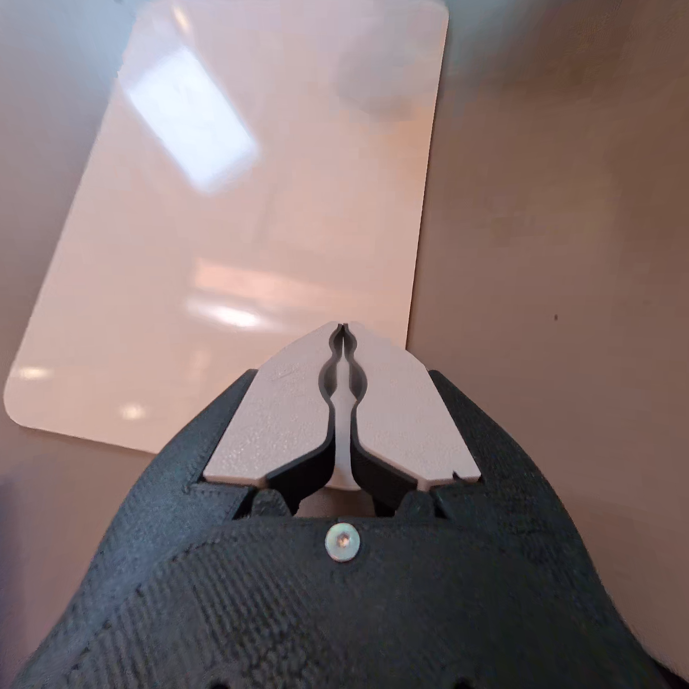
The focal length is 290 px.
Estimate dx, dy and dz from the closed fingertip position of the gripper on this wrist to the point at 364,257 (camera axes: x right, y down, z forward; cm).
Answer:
(1.2, -4.2, 2.5)

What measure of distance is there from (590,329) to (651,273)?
46mm

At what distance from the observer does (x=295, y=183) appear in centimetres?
18.3

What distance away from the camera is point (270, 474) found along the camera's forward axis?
64 mm

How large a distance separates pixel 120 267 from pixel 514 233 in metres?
0.240

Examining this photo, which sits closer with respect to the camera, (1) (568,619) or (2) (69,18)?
(1) (568,619)

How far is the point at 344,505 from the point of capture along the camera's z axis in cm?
14.6

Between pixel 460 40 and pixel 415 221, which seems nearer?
pixel 415 221

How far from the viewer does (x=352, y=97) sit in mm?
192

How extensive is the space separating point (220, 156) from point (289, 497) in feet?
0.705

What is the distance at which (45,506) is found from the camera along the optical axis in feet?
0.520

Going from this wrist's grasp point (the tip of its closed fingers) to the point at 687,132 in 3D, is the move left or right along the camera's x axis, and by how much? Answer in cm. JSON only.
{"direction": "right", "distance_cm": 19.7}

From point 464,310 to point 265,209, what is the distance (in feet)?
0.445

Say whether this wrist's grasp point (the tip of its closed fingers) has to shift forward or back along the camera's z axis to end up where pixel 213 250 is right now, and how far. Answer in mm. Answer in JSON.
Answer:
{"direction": "forward", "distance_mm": 35}

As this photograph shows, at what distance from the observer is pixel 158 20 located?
0.726 ft

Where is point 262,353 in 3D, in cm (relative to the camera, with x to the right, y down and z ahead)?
(-4.7, 0.5, 16.4)

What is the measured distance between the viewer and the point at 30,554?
0.505 ft

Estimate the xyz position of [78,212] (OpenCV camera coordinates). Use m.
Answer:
(-0.179, -0.089, 0.195)

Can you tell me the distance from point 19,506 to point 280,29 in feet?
1.139

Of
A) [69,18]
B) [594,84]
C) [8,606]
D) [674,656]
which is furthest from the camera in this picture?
[69,18]

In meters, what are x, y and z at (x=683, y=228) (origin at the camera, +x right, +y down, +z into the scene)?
(0.183, -0.063, 0.156)

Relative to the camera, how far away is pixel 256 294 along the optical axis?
6.76 inches

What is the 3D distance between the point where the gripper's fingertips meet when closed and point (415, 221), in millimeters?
81

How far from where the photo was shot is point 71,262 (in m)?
0.187

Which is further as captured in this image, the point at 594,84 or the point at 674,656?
the point at 594,84

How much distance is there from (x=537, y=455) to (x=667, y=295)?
10.9 centimetres

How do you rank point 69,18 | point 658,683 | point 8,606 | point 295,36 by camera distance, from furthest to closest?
point 69,18 → point 295,36 → point 8,606 → point 658,683
